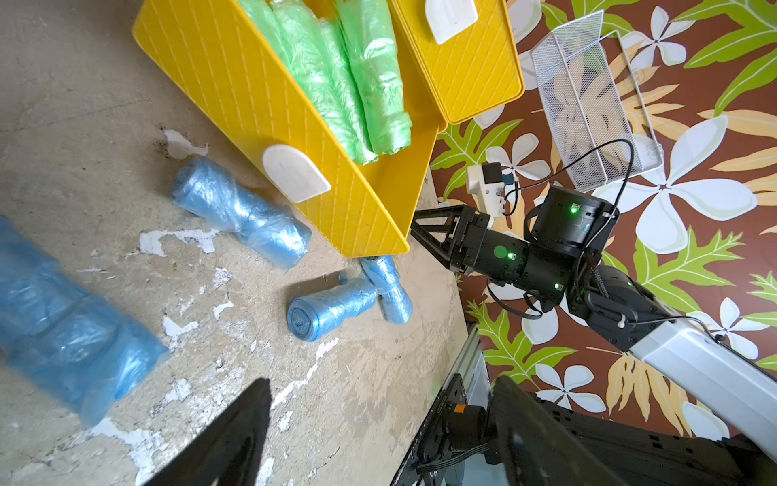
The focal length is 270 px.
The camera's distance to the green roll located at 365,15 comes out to 197 millimeters.
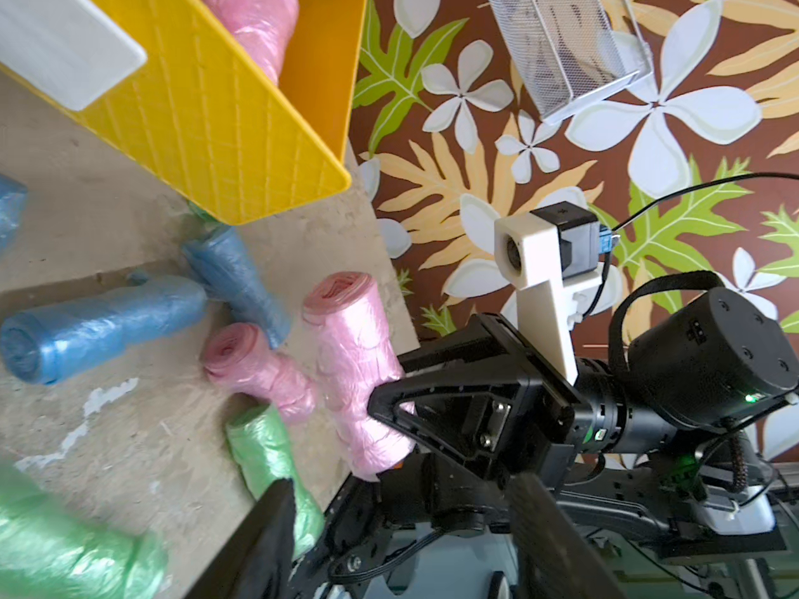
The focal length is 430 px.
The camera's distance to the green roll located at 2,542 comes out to 178 millimeters.
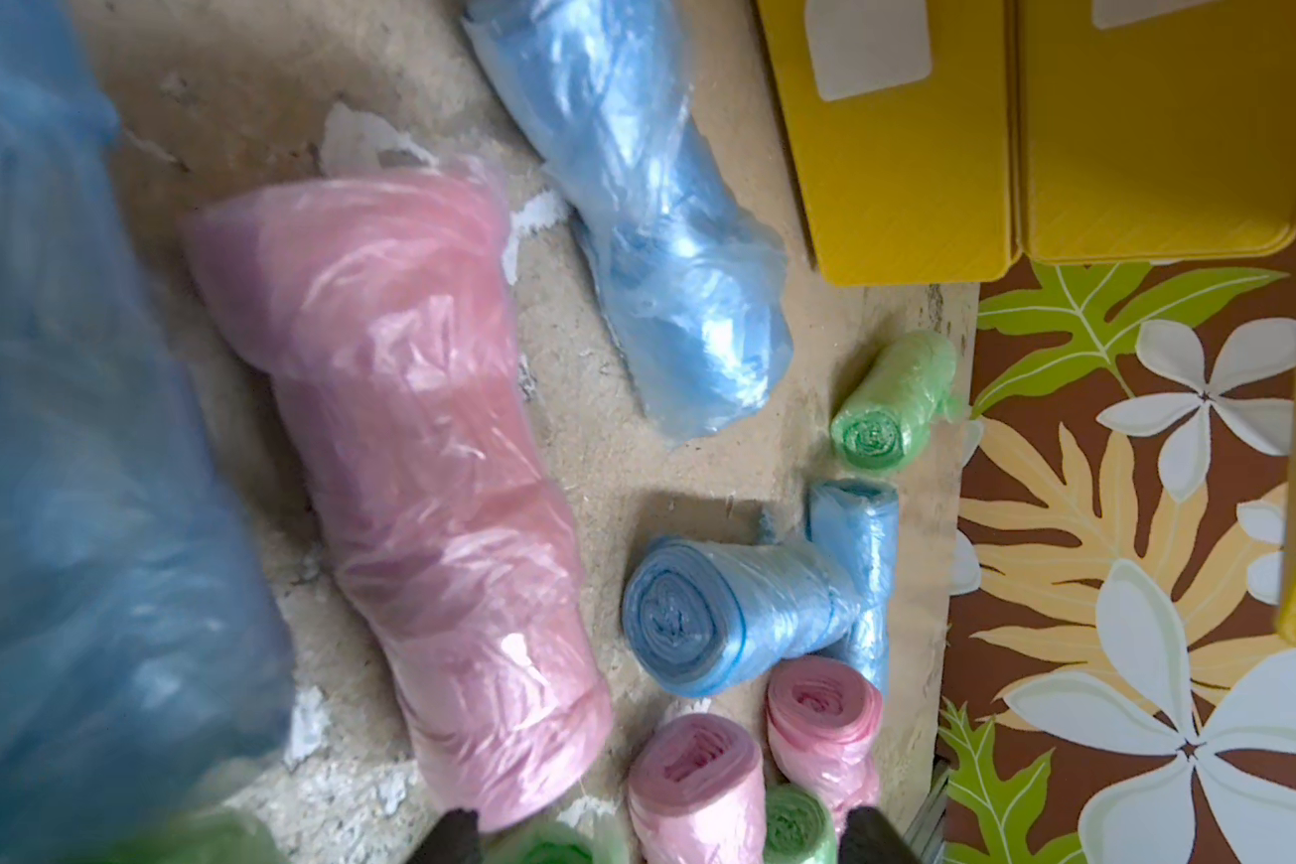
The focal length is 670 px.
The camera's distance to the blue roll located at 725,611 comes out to 171 millimeters.
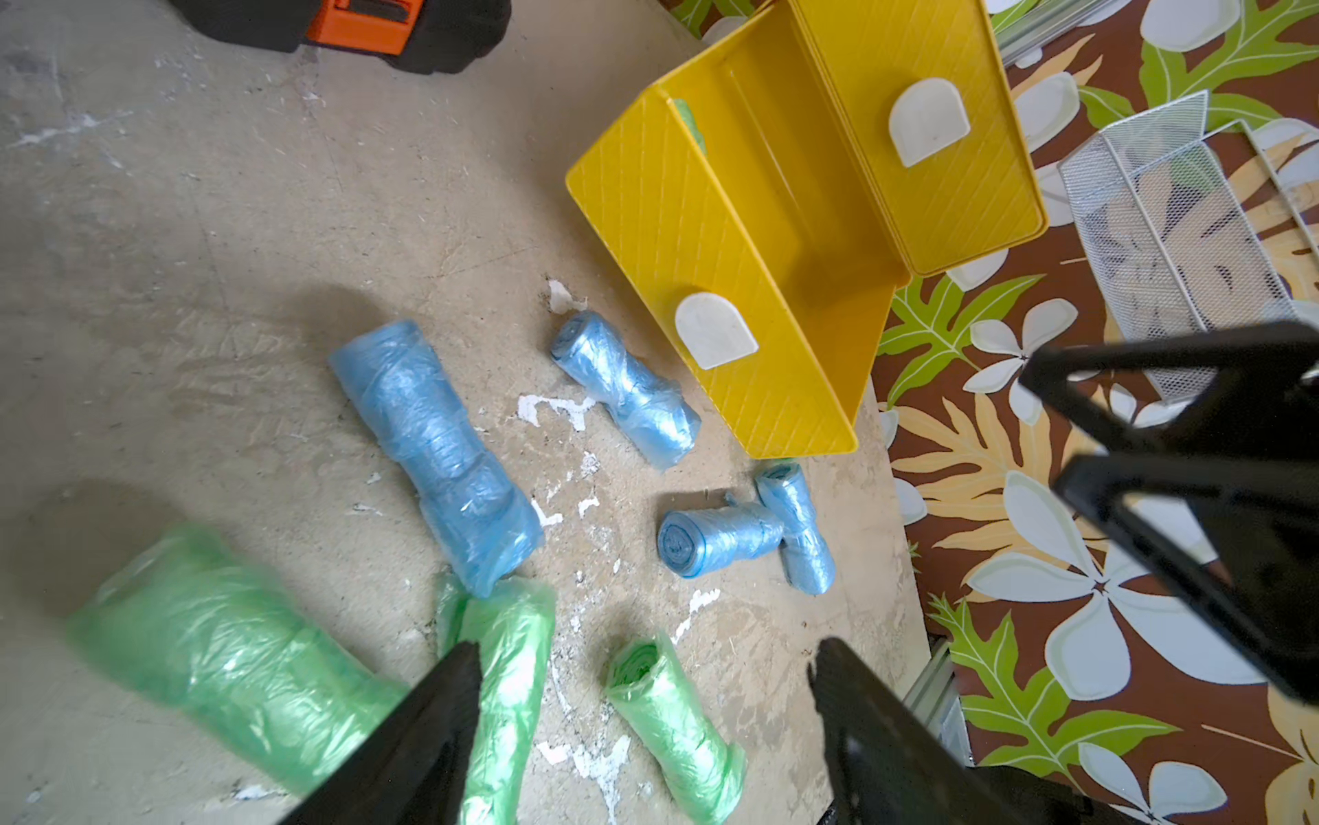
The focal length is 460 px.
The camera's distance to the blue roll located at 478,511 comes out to 189 millimeters.
